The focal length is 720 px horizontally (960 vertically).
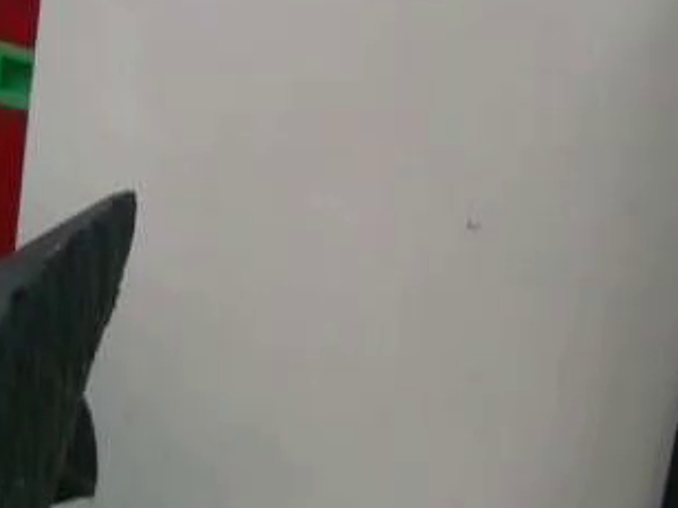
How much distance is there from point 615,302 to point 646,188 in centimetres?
4.9

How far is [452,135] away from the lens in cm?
39.4

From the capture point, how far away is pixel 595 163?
1.259 ft

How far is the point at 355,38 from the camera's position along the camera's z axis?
1.303ft

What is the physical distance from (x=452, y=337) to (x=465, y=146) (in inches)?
3.20

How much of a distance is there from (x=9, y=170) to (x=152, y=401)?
0.846 ft

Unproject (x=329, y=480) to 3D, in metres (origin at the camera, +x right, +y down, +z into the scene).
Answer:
(-0.005, 0.099, 0.422)

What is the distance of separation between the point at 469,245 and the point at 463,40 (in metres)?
0.085

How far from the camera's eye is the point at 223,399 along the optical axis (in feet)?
1.406

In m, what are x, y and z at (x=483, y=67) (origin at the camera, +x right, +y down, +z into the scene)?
(0.080, -0.077, 0.388)

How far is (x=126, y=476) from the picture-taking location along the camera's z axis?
1.453ft

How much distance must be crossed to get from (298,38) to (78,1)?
5.29 inches

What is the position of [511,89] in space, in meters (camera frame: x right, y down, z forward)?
(0.095, -0.068, 0.387)

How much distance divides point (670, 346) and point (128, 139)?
0.320 meters

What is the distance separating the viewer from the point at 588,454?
39.7 cm

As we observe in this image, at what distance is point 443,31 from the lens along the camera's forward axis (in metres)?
0.390

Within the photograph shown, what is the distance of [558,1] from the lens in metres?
0.379

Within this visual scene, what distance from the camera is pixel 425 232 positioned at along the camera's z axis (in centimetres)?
40.1
